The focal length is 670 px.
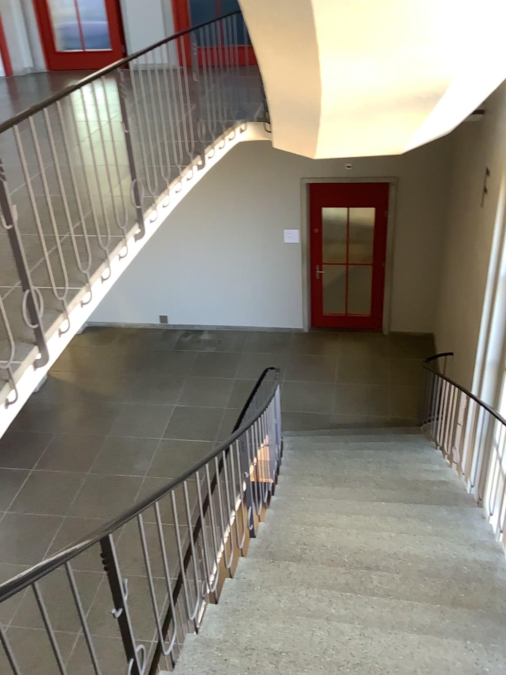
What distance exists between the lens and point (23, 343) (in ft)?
9.41

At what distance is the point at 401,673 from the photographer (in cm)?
284

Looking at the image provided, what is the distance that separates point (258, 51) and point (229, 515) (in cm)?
257

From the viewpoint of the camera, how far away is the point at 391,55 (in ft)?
11.0

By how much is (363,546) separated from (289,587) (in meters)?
0.79

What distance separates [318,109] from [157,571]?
10.1 feet

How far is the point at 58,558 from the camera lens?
6.13 ft

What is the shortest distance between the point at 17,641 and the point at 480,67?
3478 mm

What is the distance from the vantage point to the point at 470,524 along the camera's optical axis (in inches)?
189

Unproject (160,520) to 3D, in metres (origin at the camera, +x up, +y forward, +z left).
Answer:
(-0.73, 2.72, 0.37)

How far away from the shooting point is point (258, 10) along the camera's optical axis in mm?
3112

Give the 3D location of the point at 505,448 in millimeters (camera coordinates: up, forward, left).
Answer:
(-715, 4333, -1632)

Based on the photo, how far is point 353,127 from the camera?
4830 millimetres

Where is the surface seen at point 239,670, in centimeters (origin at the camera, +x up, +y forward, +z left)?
(-137, 281, 6)

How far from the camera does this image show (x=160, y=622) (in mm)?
2713

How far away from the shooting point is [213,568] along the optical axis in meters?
3.61
